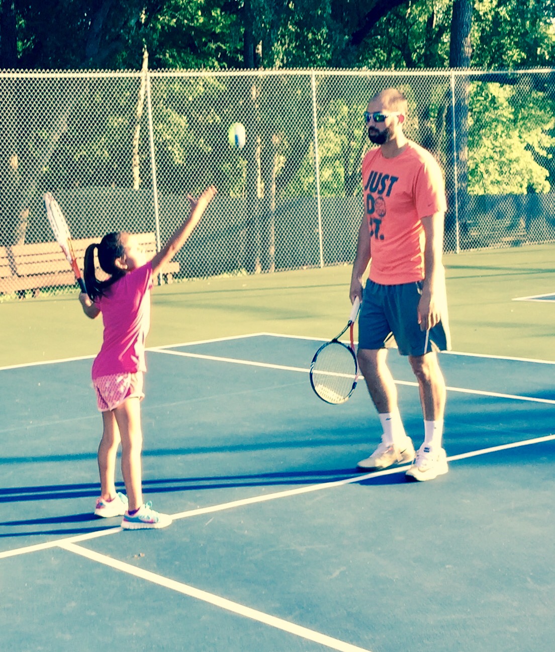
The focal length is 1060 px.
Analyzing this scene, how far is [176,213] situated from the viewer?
1719cm

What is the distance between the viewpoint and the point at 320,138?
66.9 feet

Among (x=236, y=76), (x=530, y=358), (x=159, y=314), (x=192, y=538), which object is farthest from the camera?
(x=236, y=76)

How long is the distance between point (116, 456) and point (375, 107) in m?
2.55

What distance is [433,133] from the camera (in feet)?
66.8

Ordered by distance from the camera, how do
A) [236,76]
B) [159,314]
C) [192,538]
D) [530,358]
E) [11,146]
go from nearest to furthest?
[192,538]
[530,358]
[159,314]
[11,146]
[236,76]

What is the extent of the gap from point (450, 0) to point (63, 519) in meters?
22.1

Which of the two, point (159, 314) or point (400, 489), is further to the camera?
point (159, 314)

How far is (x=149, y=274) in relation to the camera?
4820 millimetres

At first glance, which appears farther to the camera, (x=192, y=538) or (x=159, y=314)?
(x=159, y=314)

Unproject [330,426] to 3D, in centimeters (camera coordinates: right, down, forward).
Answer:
(34, 65, 683)

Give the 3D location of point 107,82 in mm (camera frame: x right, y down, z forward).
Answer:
(-3022, -4334, 18844)

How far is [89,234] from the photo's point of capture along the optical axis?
16.6 meters

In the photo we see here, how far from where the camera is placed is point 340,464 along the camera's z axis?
5.91 metres

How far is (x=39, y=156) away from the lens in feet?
55.3

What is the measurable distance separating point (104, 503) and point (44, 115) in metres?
12.4

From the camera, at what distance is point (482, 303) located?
13047mm

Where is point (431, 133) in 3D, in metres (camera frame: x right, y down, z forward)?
(2.97, -3.71, 20.38)

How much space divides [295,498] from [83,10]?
48.3 ft

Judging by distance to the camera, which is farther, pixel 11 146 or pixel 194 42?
pixel 194 42

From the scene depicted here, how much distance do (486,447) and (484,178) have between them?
3208 cm

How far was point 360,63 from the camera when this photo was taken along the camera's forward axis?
24234mm

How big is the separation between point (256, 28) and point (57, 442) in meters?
12.8
